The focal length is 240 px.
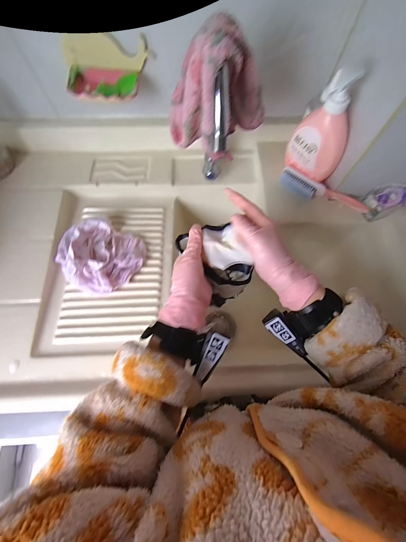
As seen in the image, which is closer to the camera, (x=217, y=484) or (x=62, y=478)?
(x=217, y=484)

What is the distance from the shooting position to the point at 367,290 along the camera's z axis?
0.543 metres

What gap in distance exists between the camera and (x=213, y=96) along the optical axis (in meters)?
0.293

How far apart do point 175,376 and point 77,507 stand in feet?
0.420

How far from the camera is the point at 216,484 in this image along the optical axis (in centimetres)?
17.1

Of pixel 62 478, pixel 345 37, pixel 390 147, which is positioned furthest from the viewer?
pixel 390 147

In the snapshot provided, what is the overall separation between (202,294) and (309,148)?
1.227 feet

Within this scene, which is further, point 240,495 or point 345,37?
point 345,37

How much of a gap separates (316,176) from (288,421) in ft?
1.518

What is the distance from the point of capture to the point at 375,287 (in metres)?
0.526

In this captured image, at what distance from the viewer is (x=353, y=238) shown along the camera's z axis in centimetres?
54.8

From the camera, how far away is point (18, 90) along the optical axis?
0.510 m

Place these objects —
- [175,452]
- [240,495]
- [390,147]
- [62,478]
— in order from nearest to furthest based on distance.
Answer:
[240,495]
[62,478]
[175,452]
[390,147]

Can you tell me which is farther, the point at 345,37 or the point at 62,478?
the point at 345,37

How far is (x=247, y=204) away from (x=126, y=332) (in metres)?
0.323

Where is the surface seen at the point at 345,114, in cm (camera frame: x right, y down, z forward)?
(25.2, -27.5, 43.0)

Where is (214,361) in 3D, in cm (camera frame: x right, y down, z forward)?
(1.4, 11.8, 31.7)

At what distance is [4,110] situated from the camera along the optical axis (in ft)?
1.708

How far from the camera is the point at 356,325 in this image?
281mm

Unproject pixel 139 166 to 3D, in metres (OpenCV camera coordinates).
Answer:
(-0.151, -0.248, 0.582)

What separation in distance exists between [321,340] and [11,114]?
2.440ft

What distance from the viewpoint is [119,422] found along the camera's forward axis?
0.863ft

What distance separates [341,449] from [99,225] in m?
0.514
